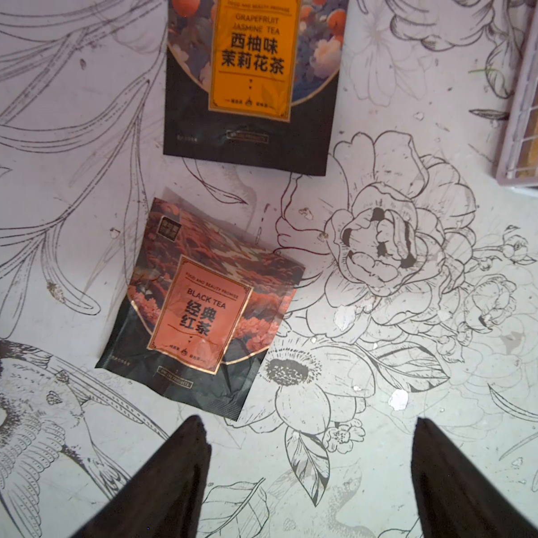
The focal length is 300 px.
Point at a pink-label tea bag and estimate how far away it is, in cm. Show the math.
Pixel: (202, 307)
Opposite edges: (160, 394), (231, 231)
Span in pixels = sqrt((231 - 160)^2 + (394 - 231)^2) = 178 px
Physical span: about 8.8 cm
Depth = focal length * physical span / span in pixels = 300 * 8.8 / 178 = 14.8 cm
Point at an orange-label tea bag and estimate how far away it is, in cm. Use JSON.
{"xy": [251, 79], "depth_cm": 13.6}
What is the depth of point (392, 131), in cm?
14.9
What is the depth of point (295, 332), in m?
0.162
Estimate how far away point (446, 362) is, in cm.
17.1
